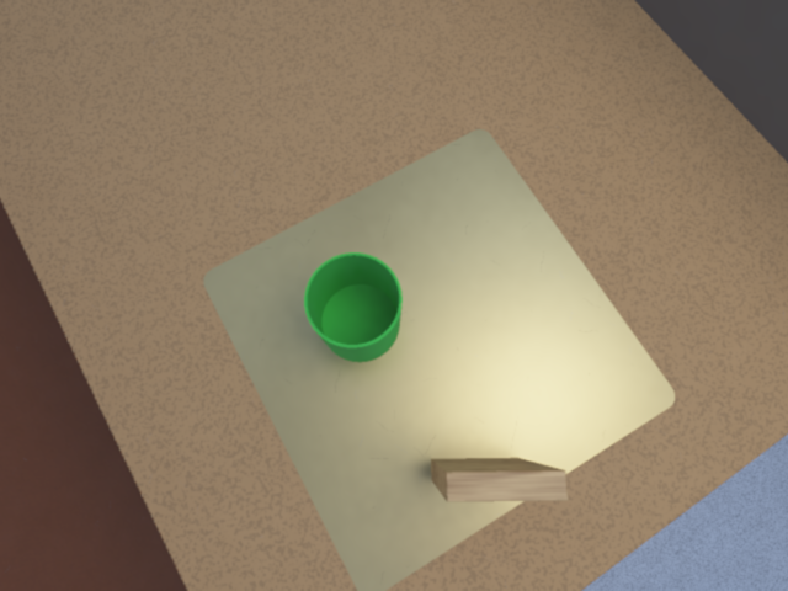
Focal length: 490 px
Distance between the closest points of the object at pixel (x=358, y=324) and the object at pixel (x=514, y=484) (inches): 4.6
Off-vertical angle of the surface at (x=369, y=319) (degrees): 90
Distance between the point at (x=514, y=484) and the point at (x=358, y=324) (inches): 9.2
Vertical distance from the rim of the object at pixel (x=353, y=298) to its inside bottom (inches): 3.8
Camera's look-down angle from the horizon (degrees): 75
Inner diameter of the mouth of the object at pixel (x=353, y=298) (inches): 3.2
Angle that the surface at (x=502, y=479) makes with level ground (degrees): 0
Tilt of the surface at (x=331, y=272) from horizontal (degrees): 90
